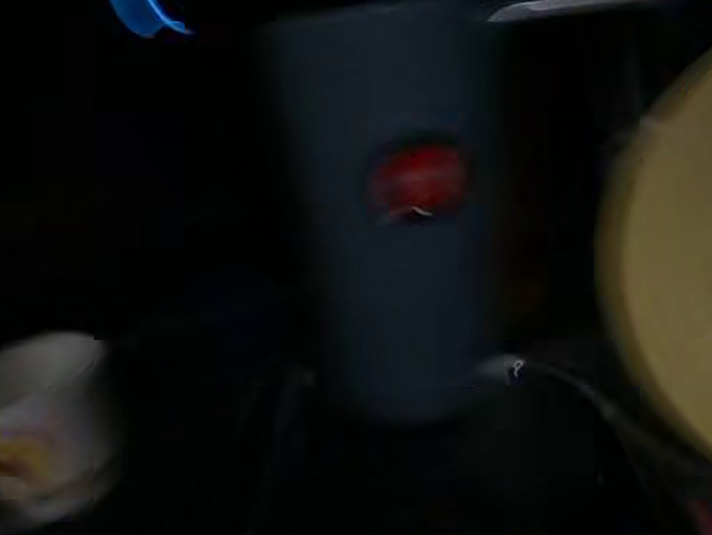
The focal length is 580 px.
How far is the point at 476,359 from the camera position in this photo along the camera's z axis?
1.183 ft

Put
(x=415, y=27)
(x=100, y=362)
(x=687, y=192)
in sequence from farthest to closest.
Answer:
(x=100, y=362) → (x=415, y=27) → (x=687, y=192)

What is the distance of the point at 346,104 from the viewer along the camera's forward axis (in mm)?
274

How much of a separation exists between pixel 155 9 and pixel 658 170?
30.7 cm

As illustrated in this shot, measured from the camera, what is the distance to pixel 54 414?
31.9 cm

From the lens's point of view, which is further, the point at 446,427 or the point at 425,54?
the point at 446,427

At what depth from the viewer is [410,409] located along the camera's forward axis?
1.154 feet

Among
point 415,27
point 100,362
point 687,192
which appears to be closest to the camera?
point 687,192

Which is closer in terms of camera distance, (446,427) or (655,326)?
(655,326)

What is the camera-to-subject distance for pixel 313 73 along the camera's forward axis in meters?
0.271

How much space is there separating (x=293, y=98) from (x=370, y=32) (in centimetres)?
4.8

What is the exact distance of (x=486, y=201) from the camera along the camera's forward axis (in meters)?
0.312

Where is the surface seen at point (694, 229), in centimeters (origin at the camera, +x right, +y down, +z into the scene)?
(13.3, -1.5, 22.1)

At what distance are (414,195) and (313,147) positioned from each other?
5.7 centimetres

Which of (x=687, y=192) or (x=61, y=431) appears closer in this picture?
(x=687, y=192)

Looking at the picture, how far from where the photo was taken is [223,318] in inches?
17.06

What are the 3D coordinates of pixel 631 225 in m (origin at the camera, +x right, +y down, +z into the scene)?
(0.106, -0.016, 0.216)

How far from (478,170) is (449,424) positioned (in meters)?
0.167

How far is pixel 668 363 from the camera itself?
219 mm

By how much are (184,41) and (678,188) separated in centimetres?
30.3

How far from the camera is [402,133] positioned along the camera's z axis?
0.281m

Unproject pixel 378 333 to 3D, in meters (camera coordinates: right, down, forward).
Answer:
(0.013, 0.038, 0.331)

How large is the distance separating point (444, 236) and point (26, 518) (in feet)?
0.925
